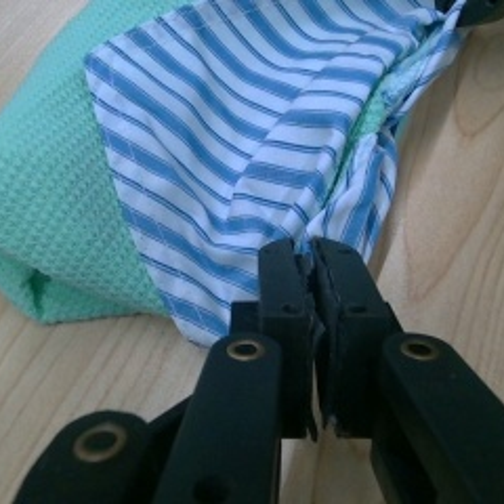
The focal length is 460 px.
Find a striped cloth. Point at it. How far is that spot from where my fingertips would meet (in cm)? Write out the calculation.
Where the fingertips would meet: pixel (295, 282), depth ≈ 11.4 cm
Striped cloth: pixel (255, 91), depth ≈ 14.4 cm
Ahead = object depth − fingertip depth = 14.4 − 11.4 = 3.0 cm
Right of the fingertips ≈ -1.0 cm
Down from the fingertips ≈ -5.8 cm
Distance = √(ahead² + right² + down²) = √(3.0² + (-1.0)² + (-5.8)²) = 6.6 cm
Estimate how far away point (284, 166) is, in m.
0.124
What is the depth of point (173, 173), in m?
0.123
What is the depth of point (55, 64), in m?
0.141
